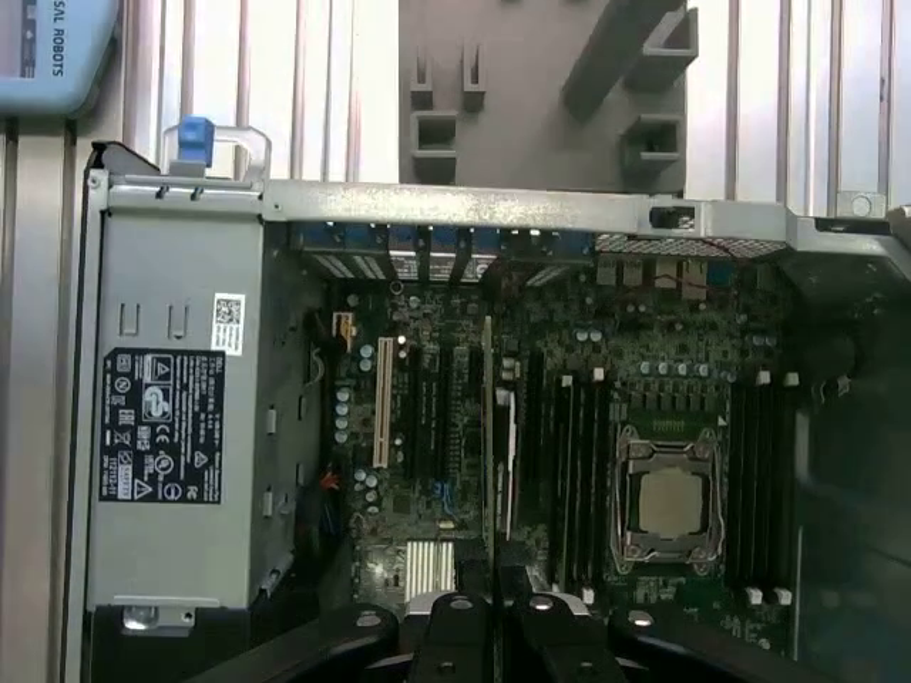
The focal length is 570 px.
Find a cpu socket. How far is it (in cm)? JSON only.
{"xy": [669, 520], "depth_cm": 38.2}
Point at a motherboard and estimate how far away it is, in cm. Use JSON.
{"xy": [621, 466], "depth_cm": 38.7}
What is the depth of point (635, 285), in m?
0.377
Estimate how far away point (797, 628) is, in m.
0.386
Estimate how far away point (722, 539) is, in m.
0.387
